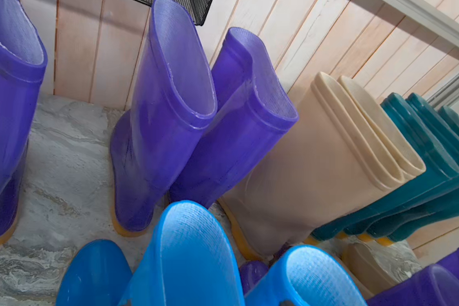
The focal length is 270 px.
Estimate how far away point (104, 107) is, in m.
0.548
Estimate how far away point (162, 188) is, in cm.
30.3
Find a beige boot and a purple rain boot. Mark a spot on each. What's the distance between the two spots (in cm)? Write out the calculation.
Beige boot: at (330, 168), depth ≈ 31.9 cm
Purple rain boot: at (159, 130), depth ≈ 24.2 cm
Difference across the image ≈ 19.0 cm
Depth difference = 31.9 − 24.2 = 7.7 cm
Distance = √(difference across the image² + depth difference²) = √(19.0² + 7.7²) = 20.5 cm
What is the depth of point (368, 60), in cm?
61.7
